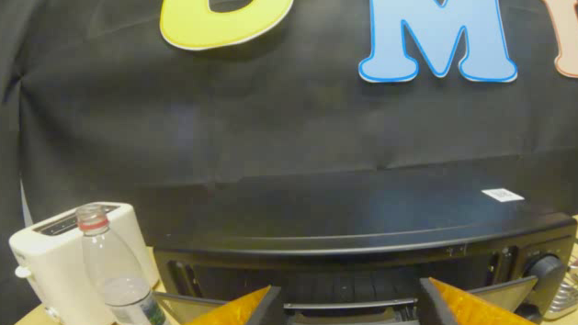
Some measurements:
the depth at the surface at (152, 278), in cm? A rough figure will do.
47 centimetres
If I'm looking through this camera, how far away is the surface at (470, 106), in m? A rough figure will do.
0.51 metres
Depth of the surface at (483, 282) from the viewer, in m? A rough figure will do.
0.19 metres
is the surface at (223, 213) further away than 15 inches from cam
no
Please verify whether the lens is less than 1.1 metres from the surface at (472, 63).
yes
